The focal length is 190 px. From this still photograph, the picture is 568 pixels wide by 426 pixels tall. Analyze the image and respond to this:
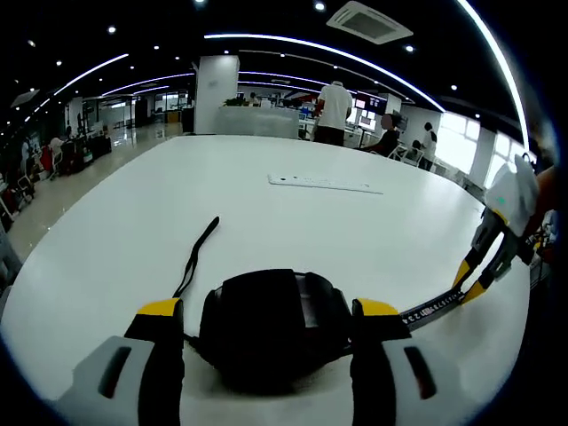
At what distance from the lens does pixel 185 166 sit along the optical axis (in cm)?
41.9

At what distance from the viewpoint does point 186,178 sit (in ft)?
1.157

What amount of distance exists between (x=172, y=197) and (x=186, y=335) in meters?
0.240

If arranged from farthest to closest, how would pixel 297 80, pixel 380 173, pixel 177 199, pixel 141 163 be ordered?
1. pixel 297 80
2. pixel 380 173
3. pixel 141 163
4. pixel 177 199

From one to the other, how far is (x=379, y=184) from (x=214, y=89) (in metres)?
6.065

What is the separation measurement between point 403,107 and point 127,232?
7.963 metres

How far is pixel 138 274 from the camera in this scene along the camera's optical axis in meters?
0.147

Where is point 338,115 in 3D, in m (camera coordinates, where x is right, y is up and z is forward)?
(0.912, 1.514, 2.381)

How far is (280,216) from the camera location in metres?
0.272

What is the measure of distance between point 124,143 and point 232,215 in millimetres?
5181

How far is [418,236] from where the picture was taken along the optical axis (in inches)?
10.76

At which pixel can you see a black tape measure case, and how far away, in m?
[273, 323], 0.063 m

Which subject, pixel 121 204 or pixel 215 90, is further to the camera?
pixel 215 90

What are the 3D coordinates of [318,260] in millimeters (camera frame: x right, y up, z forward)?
(46, -49, 205)

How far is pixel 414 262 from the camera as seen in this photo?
0.214 meters

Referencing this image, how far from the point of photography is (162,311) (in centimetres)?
7.9

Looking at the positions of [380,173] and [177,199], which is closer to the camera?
[177,199]

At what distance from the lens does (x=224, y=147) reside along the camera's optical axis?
23.83 inches
